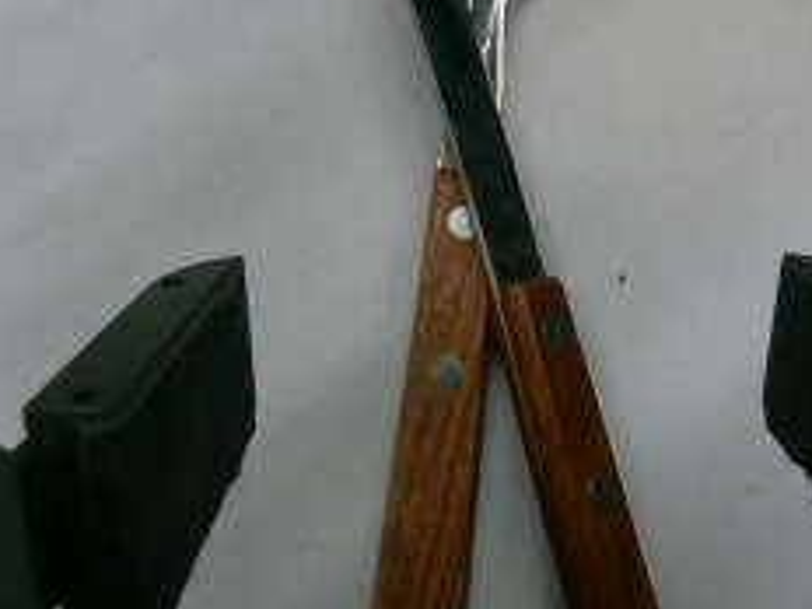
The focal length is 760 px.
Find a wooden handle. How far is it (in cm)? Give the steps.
Pixel: (421, 586)
Opposite edges: (399, 417), (482, 427)
Apparent span = √((482 - 399)² + (427 - 417)²) = 84 px
Physical span ≈ 1.5 cm
Distance from the camera = focal length × physical span / apparent span = 760 × 1.5 / 84 = 13.6 cm
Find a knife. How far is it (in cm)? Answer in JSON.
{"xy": [561, 428], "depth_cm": 12.6}
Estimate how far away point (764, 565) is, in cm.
13.8
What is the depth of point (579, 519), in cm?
12.3
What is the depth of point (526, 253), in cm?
13.7
